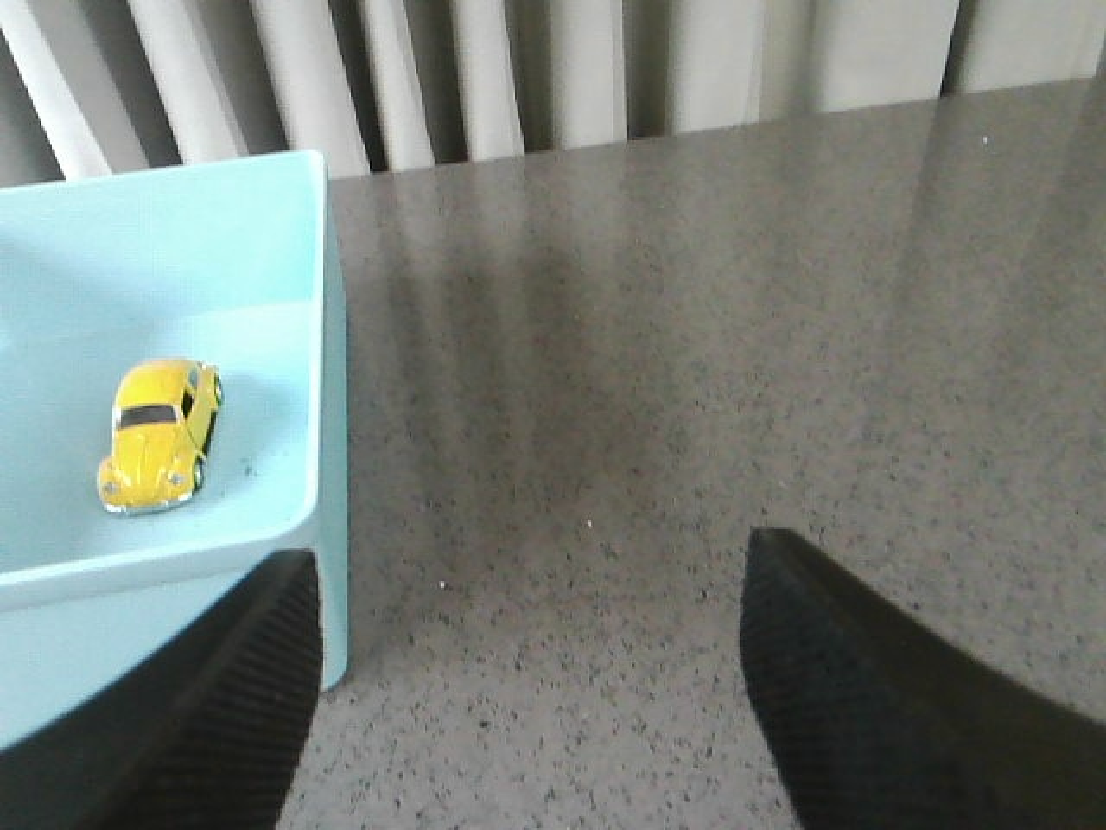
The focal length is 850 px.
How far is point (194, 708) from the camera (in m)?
0.08
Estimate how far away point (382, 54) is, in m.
0.69
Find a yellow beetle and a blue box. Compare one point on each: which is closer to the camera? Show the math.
Yellow beetle: at (166, 398), depth ≈ 44.5 cm
Blue box: at (209, 263), depth ≈ 55.8 cm
Depths: 44.5 < 55.8
Answer: yellow beetle
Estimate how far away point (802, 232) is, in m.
0.61
